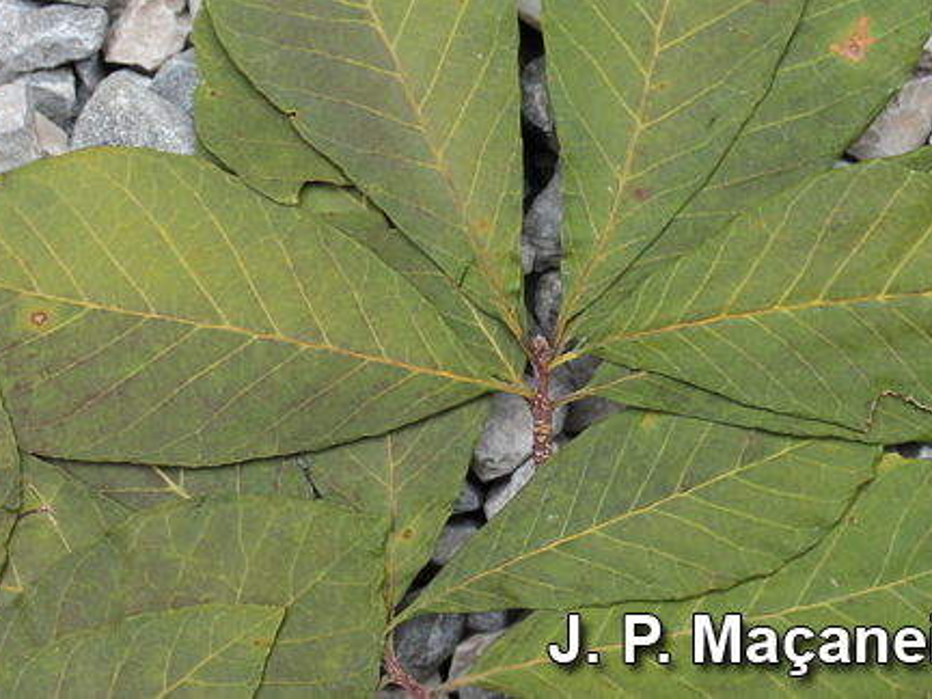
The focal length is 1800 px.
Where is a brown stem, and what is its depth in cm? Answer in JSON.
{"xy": [542, 402], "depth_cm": 36.7}
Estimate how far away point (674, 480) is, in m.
0.352
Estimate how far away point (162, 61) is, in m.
0.406
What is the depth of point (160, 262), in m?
0.352
